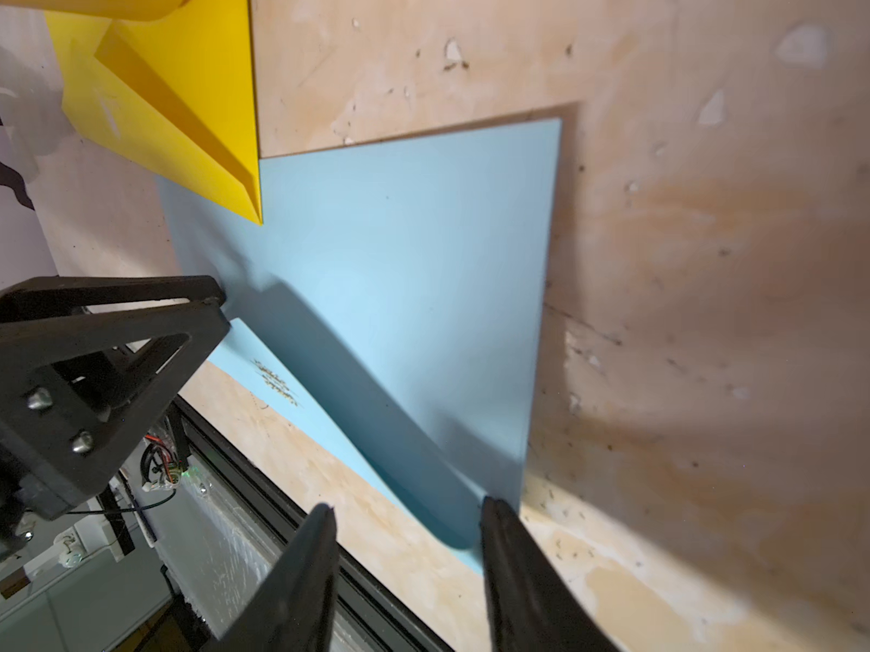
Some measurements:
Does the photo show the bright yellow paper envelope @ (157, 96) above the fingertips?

Yes

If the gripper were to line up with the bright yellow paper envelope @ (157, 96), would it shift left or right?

Left

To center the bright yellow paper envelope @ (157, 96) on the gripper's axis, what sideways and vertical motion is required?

111 millimeters to the left; 96 millimeters up

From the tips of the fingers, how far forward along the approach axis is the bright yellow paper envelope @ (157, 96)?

118 millimeters

